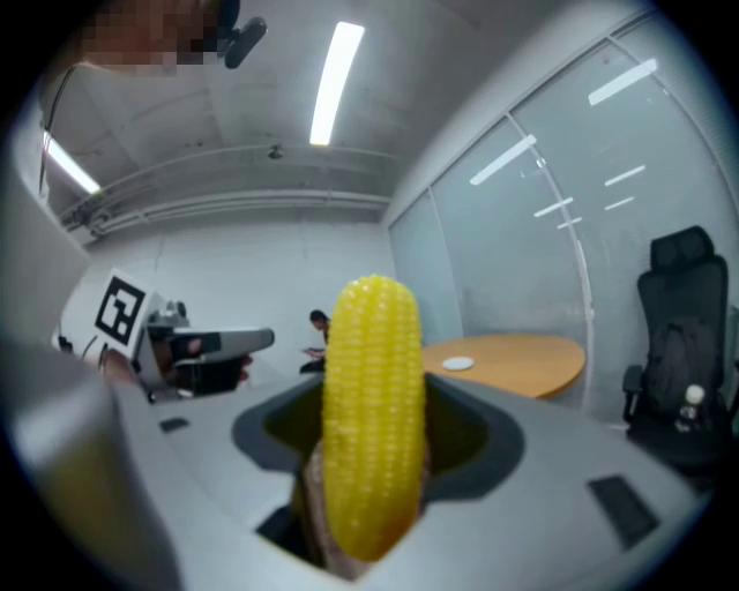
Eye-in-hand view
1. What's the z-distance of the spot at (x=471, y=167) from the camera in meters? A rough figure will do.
1.3
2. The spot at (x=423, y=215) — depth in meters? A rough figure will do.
2.0
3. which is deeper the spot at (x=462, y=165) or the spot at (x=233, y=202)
spot at (x=233, y=202)
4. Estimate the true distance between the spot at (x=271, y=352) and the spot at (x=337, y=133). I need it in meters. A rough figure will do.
3.4
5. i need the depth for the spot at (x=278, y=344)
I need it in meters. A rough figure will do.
2.2
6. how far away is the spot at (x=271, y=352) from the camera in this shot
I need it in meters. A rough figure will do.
2.2
